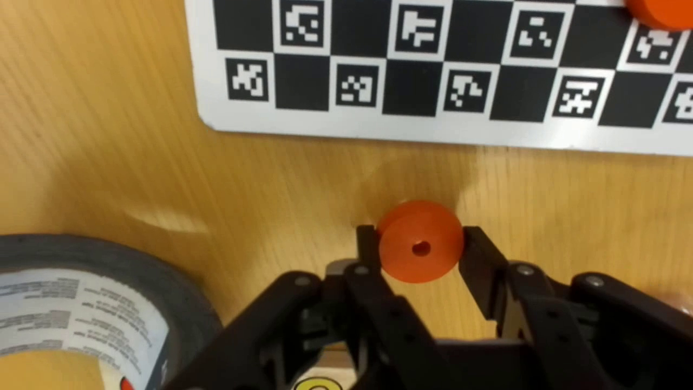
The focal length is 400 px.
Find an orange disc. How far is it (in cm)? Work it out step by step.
Location: (419, 228)
Edges: (416, 200), (425, 282)
Apparent span = sqrt((425 - 416)^2 + (282 - 200)^2) = 82 px
Actual span: about 3.5 cm
Depth = focal length * actual span / apparent span = 400 * 3.5 / 82 = 17.1 cm
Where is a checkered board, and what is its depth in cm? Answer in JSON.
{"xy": [540, 73], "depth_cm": 14.1}
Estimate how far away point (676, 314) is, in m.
0.104
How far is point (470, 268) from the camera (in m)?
0.159
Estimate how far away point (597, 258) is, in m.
0.196
